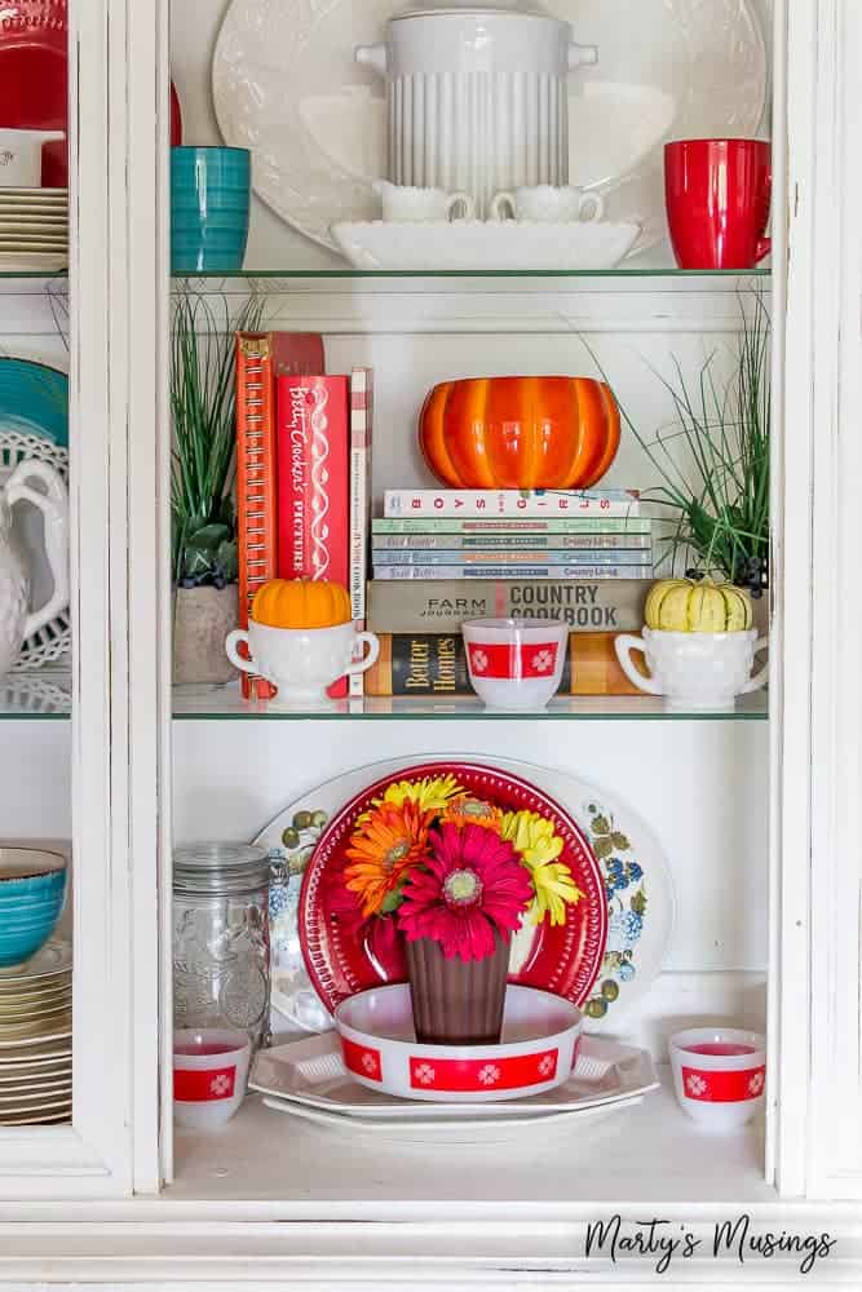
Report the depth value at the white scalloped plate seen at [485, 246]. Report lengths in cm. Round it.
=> 184 cm.
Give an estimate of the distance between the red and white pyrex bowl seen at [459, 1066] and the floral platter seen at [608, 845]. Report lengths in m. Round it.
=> 0.28 m.
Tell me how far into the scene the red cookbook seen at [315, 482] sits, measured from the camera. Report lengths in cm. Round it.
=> 190 cm.
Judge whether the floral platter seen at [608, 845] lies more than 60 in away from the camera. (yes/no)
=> Yes.
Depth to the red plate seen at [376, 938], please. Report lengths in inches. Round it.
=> 79 in.
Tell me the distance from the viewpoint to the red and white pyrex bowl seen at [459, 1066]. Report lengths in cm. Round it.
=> 187 cm.
